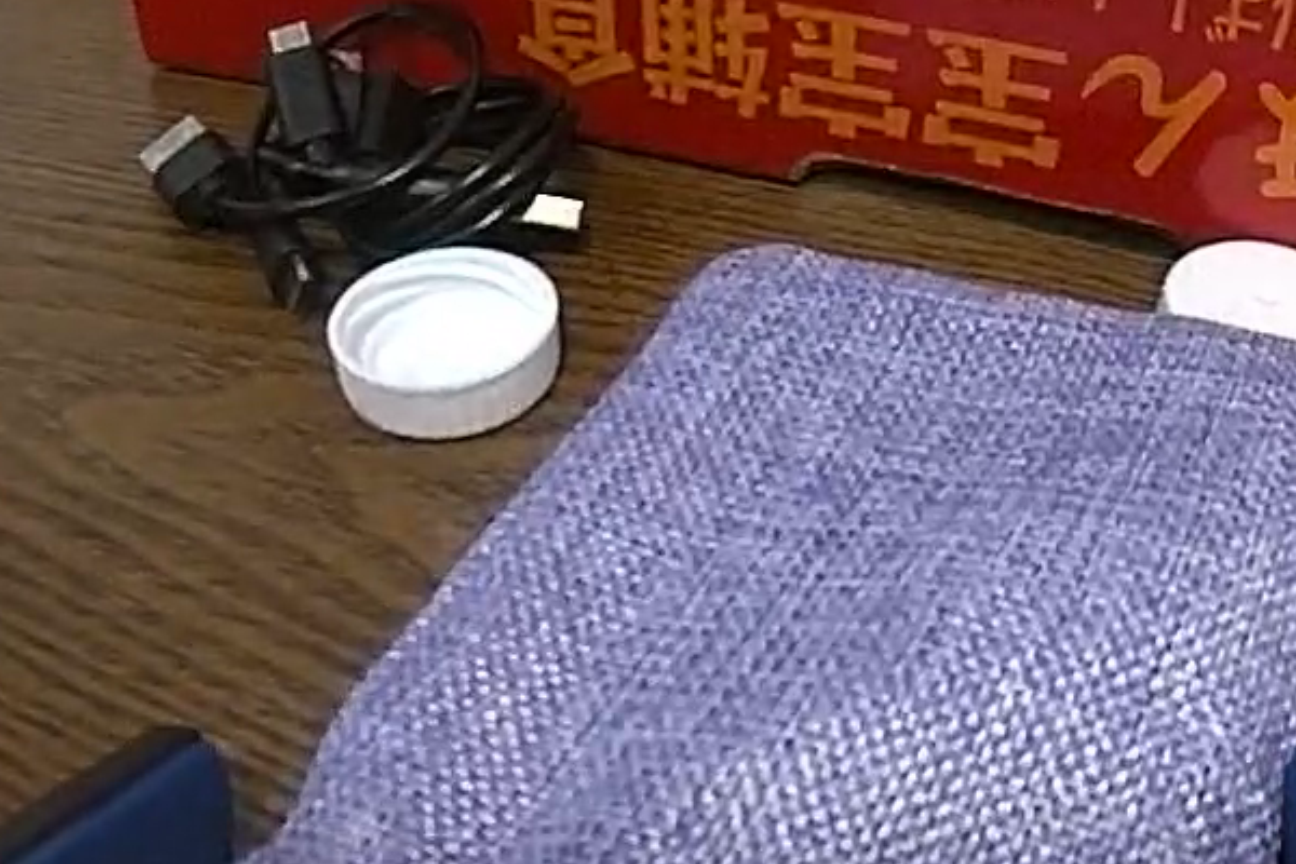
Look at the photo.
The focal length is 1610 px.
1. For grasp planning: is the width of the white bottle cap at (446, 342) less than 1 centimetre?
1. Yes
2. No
2
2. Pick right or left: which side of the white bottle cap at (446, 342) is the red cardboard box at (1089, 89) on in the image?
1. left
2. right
2
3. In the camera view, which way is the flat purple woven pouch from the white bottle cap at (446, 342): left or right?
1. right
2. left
1
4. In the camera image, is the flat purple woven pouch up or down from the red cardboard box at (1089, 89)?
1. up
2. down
2
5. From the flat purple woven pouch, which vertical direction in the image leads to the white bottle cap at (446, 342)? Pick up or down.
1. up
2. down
1
